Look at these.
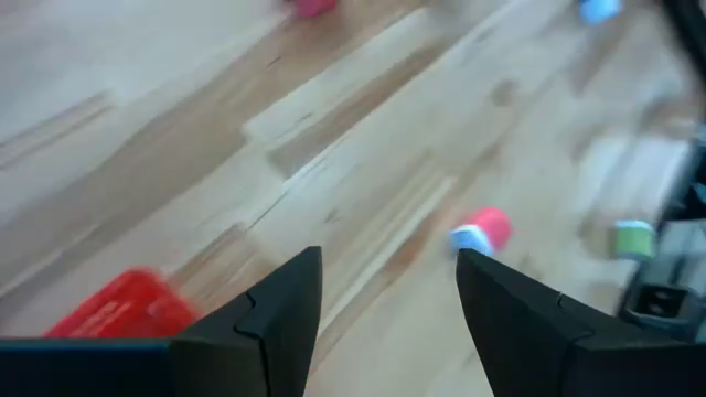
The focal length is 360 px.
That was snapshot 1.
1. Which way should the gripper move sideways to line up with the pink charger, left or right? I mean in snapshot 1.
Right.
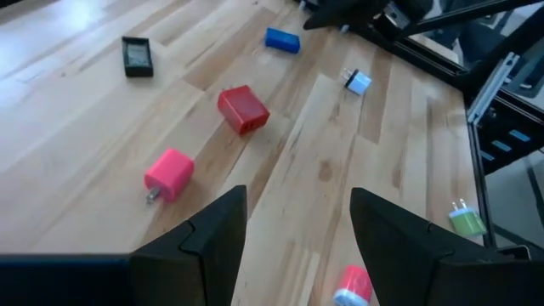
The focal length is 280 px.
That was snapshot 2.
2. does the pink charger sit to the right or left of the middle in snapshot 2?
Left.
